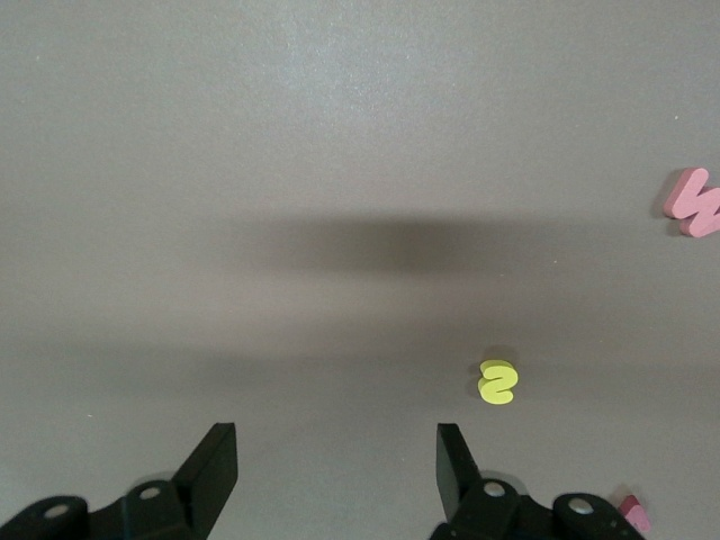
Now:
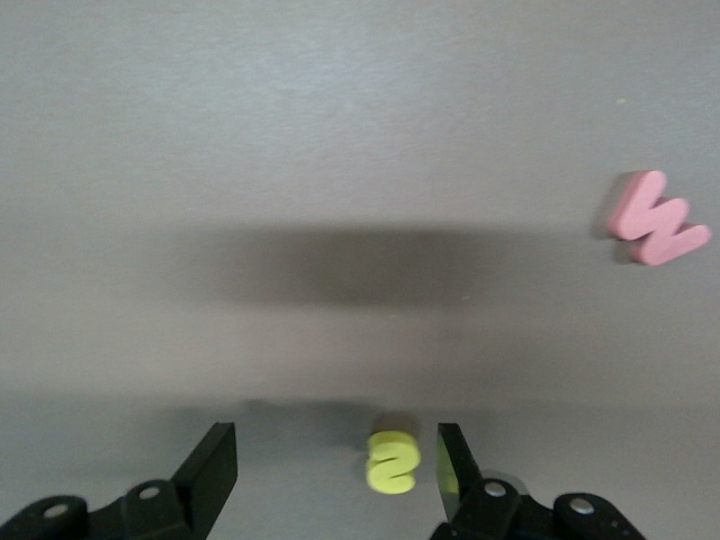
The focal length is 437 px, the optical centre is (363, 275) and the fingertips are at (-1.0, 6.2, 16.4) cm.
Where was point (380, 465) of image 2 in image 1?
[489, 383]
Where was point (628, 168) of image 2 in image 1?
[680, 165]
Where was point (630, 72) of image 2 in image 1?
[684, 95]
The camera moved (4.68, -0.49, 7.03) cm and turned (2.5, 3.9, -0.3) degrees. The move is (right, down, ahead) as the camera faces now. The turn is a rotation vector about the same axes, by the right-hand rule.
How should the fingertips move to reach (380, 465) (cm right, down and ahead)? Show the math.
In image 1: (489, 383)
Lens distortion: small
Corrected for the turn = (489, 383) rotated by (-2.5, -3.9, 0.3) degrees = (458, 402)
Shift in x = 458 - 380 = 78 px
Pixels from centre = 458 - 363 = 95 px
Depth = (focal length * move right - pixels from centre * move ahead) / shift = (437 * 4.68 - 95 * 7.03) / 78 = (2045.16 - 667.85) / 78 = 1377.31 / 78 = 17.7 cm
Right of the camera = (x - centre x) * depth / focal length = (380 - 363) * 17.7 / 437 = 0.7 cm
Down from the camera = (y - centre y) * depth / focal length = (465 - 275) * 17.7 / 437 = 7.7 cm
Offset = (right, down, depth) - fingertips = (0.7, 7.7, 17.7) - (-1.0, 6.2, 16.4) = (1.7, 1.5, 1.3) cm
Would closing now pinch that exact spot? maybe
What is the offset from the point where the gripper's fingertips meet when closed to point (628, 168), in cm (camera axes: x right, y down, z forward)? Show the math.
In image 1: (680, 165)
Lens distortion: small
Corrected for the turn = (680, 165) rotated by (-2.5, -3.9, 0.3) degrees = (634, 191)
Shift in y = 191 - 168 = 23 px
Pixels from centre = 191 - 275 = -84 px
Depth = (focal length * move down - pixels from centre * move ahead) / shift = (437 * (-0.49) - (-84) * 7.03) / 23 = (-214.13 - (-590.52)) / 23 = 376.39 / 23 = 16.4 cm
Right of the camera = (x - centre x) * depth / focal length = (628 - 363) * 16.4 / 437 = 9.9 cm
Down from the camera = (y - centre y) * depth / focal length = (168 - 275) * 16.4 / 437 = -4.0 cm
Offset = (right, down, depth) - fingertips = (9.9, -4.0, 16.4) - (-1.0, 6.2, 16.4) = (10.9, -10.2, 0.0) cm
Would closing now pinch that exact spot? no
